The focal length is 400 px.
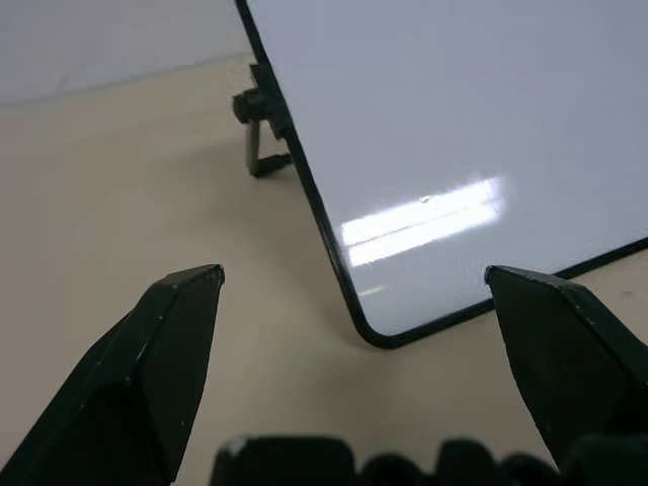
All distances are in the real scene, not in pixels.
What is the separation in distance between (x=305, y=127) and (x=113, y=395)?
0.126 metres

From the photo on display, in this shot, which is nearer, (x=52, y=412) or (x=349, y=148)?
(x=52, y=412)

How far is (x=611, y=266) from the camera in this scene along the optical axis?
0.546ft

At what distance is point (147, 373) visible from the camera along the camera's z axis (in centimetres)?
6.1

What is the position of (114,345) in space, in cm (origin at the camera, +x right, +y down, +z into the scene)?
(-3.4, 1.6, 6.4)

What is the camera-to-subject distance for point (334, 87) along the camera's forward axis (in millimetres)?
163

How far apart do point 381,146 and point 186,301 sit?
0.111 m

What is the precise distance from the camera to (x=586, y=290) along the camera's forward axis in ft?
0.250

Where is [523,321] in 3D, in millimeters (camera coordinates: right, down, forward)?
(43, 17, 86)

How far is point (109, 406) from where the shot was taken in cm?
5.9

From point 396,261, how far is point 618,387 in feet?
0.321

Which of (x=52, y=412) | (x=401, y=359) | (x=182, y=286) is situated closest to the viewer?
(x=52, y=412)

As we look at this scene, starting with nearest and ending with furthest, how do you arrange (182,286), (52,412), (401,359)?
(52,412), (182,286), (401,359)

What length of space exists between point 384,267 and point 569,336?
0.286 ft

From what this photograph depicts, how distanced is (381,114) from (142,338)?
13.2 centimetres

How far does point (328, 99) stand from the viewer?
16.3cm

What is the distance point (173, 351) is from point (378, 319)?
3.63 inches

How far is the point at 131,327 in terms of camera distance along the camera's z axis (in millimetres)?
67

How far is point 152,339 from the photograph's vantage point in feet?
0.211

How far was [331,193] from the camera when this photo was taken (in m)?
0.158

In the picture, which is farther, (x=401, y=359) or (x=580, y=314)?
(x=401, y=359)

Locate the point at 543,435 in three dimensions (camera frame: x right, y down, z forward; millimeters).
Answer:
(44, 38, 78)
